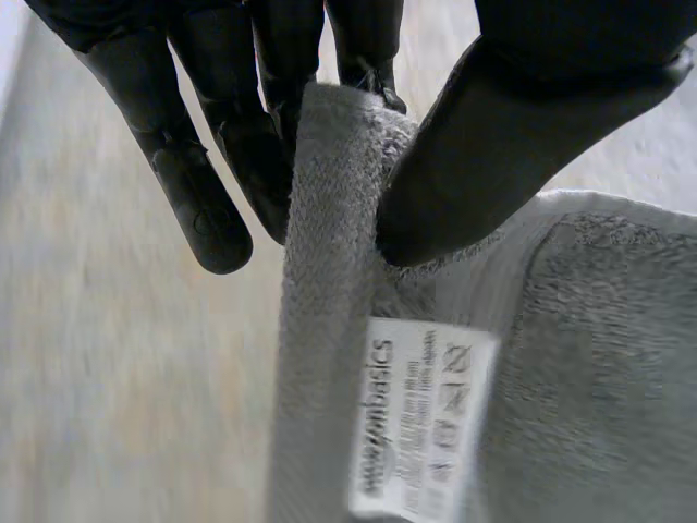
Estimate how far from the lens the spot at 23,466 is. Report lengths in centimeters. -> 38.0
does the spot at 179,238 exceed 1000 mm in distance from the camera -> no
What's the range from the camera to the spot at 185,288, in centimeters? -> 47.8
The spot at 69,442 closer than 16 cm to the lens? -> no
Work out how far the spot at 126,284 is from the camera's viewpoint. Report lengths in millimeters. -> 464
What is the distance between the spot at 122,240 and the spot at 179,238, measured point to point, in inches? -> 2.4
